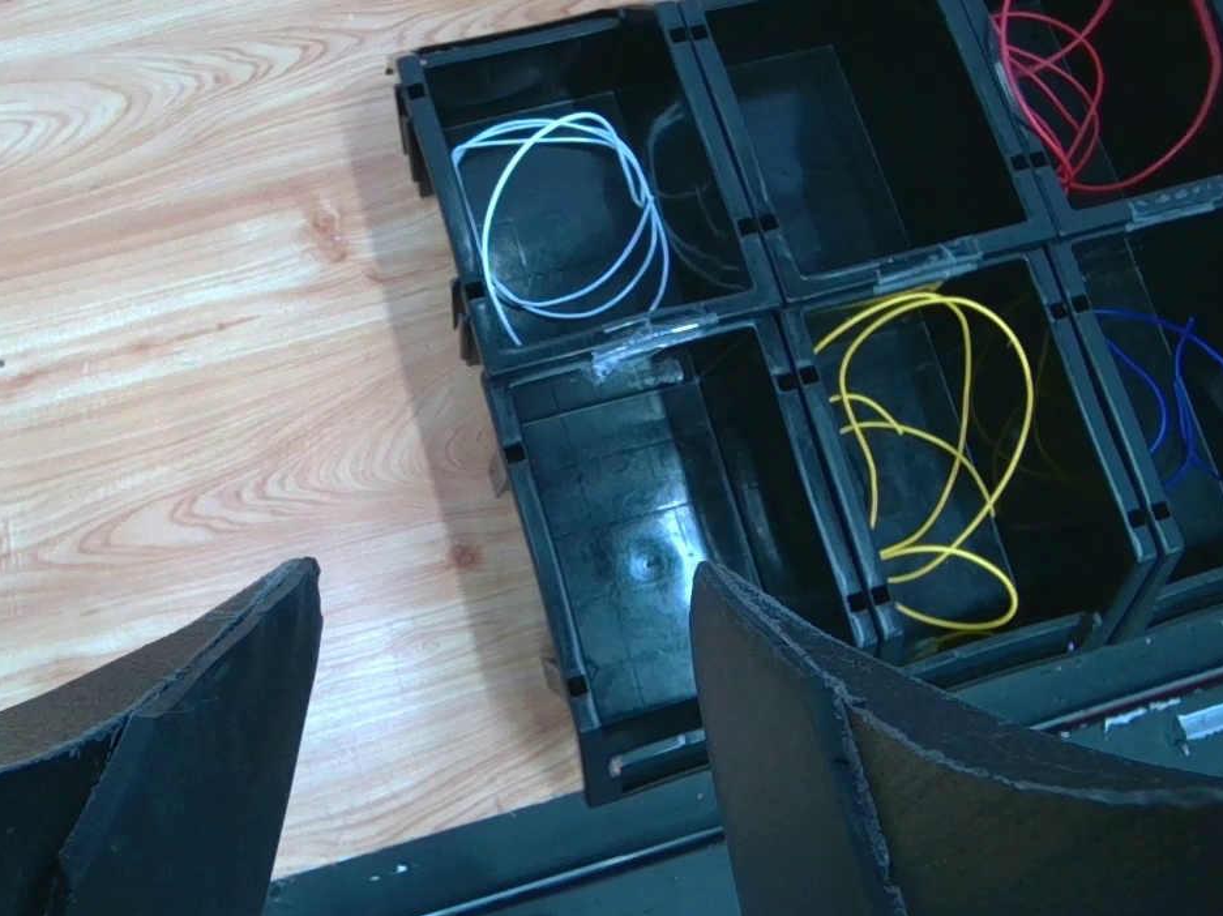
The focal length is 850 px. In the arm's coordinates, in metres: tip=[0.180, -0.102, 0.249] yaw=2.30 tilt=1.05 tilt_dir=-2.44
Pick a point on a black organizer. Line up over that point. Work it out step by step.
Black organizer: pixel (680, 461)
Spot straight below the gripper: (481, 609)
Offset right in the image: about 0.093 m
Offset up in the image: about 0.071 m
Image right, in the arm's axes = (cos(yaw), sin(yaw)) = (cos(2.30), sin(2.30)) = (-0.666, 0.746)
Image up, in the arm's axes = (-sin(yaw), cos(yaw)) = (-0.746, -0.666)
Move = offset right * image right + offset up * image up = 0.093 * (-0.666, 0.746) + 0.071 * (-0.746, -0.666) = (-0.115, 0.022) m
New position = tip + move = (0.180, -0.102) + (-0.115, 0.022) = (0.065, -0.080) m
Distance to move = sqrt((-0.115)^2 + 0.022^2) = 0.117 m
Lined up before moving (within 0.02 m)? 0.117 >= 0.02, so no
